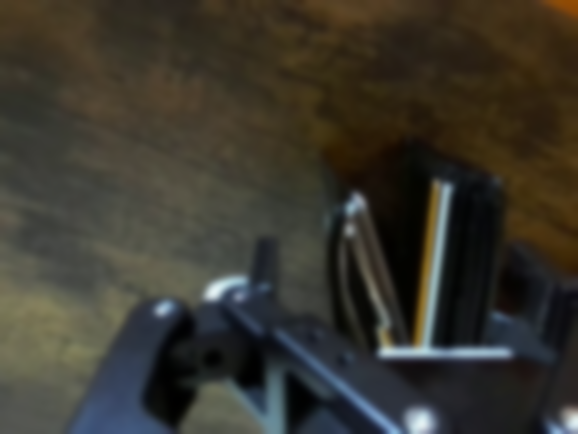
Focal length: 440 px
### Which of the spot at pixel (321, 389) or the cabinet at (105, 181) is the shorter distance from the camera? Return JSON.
{"result": "spot at pixel (321, 389)"}

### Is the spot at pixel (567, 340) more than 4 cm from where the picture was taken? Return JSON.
{"result": true}

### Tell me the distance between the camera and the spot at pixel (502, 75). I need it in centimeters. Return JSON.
{"result_cm": 20.6}

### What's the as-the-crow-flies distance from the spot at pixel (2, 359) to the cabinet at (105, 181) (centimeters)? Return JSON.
{"result_cm": 12.6}

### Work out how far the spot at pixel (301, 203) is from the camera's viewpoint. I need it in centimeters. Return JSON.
{"result_cm": 22.8}

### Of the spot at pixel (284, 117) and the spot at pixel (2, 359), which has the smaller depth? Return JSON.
{"result": "spot at pixel (284, 117)"}

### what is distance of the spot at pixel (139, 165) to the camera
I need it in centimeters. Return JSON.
{"result_cm": 22.3}

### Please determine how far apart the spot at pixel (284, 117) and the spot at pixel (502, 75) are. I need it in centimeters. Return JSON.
{"result_cm": 10.6}

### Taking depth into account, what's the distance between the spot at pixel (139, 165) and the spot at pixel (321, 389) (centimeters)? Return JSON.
{"result_cm": 17.3}

